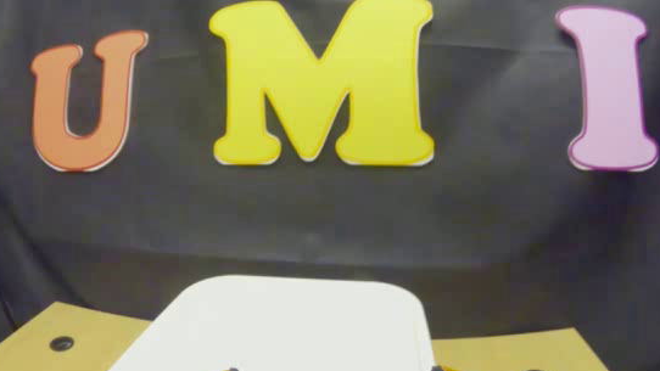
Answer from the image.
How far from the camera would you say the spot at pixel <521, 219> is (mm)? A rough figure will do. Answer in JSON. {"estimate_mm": 539}
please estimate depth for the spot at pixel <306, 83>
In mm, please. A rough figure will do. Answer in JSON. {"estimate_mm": 565}
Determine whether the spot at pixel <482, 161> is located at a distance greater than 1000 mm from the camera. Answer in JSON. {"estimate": false}
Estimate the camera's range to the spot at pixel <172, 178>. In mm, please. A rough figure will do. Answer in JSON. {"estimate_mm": 614}
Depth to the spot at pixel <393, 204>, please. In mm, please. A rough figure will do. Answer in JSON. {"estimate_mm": 574}
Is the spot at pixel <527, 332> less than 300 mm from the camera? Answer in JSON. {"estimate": false}
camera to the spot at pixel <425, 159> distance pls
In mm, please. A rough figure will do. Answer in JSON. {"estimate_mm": 555}
